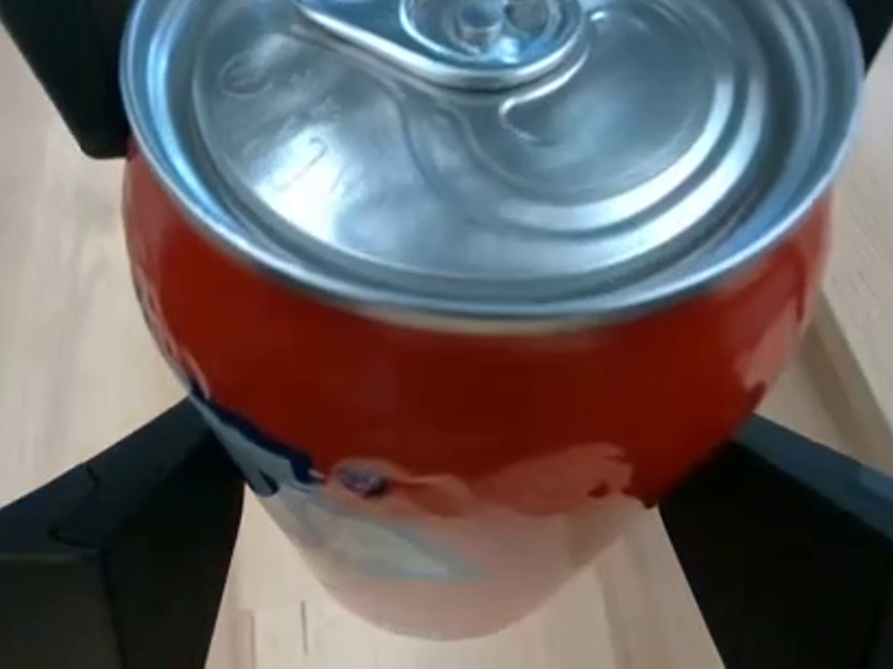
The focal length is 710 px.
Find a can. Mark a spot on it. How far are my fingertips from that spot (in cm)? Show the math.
Where the fingertips would meet: at (457, 400), depth ≈ 10.9 cm
Can: at (493, 92), depth ≈ 5.4 cm
Ahead = object depth - fingertip depth = 5.4 - 10.9 = -5.5 cm
Right of the fingertips ≈ -0.2 cm
Down from the fingertips ≈ -3.3 cm
Distance = √(ahead² + right² + down²) = √((-5.5)² + (-0.2)² + (-3.3)²) = 6.4 cm
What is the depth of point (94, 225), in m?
0.312
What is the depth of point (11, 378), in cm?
27.9
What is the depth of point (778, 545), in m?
0.073
